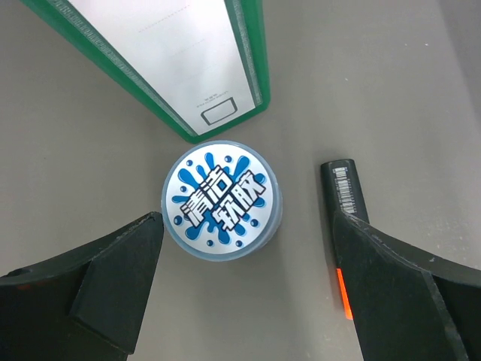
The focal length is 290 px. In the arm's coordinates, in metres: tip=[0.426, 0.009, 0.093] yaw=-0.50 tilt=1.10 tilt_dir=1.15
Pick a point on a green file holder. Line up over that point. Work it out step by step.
Green file holder: pixel (189, 68)
Spot straight below the gripper: (246, 218)
Offset right in the image ≈ -0.025 m
Offset up in the image ≈ 0.071 m
Image right, in the arm's axes = (cos(yaw), sin(yaw)) = (cos(-0.50), sin(-0.50)) = (0.878, -0.479)
Image up, in the arm's axes = (-sin(yaw), cos(yaw)) = (0.479, 0.878)
Move = offset right × image right + offset up × image up = -0.025 × (0.878, -0.479) + 0.071 × (0.479, 0.878) = (0.012, 0.074) m
Target = tip + move = (0.426, 0.009) + (0.012, 0.074) = (0.438, 0.083) m
Distance to move = √(0.012² + 0.074²) = 0.075 m
Lined up before moving (within 0.02 m)? 0.075 ≥ 0.02, so no
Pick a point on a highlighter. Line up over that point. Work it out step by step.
Highlighter: pixel (347, 198)
Spot straight below the gripper: (246, 218)
Offset right in the image ≈ 0.061 m
Offset up in the image ≈ 0.018 m
Image right, in the arm's axes = (cos(yaw), sin(yaw)) = (cos(-0.50), sin(-0.50)) = (0.878, -0.479)
Image up, in the arm's axes = (-sin(yaw), cos(yaw)) = (0.479, 0.878)
Move = offset right × image right + offset up × image up = 0.061 × (0.878, -0.479) + 0.018 × (0.479, 0.878) = (0.062, -0.013) m
Target = tip + move = (0.426, 0.009) + (0.062, -0.013) = (0.488, -0.004) m
Distance to move = √(0.062² + (-0.013)²) = 0.063 m
Lined up before moving (within 0.02 m)? 0.063 ≥ 0.02, so no
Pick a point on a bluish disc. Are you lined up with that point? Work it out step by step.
Bluish disc: pixel (222, 205)
Spot straight below the gripper: (246, 218)
Offset right in the image ≈ -0.013 m
Offset up in the image ≈ 0.007 m
Image right, in the arm's axes = (cos(yaw), sin(yaw)) = (cos(-0.50), sin(-0.50)) = (0.878, -0.479)
Image up, in the arm's axes = (-sin(yaw), cos(yaw)) = (0.479, 0.878)
Move = offset right × image right + offset up × image up = -0.013 × (0.878, -0.479) + 0.007 × (0.479, 0.878) = (-0.008, 0.012) m
Target = tip + move = (0.426, 0.009) + (-0.008, 0.012) = (0.418, 0.021) m
Distance to move = √((-0.008)² + 0.012²) = 0.014 m
Lined up (within 0.02 m)? 0.014 < 0.02, so yes
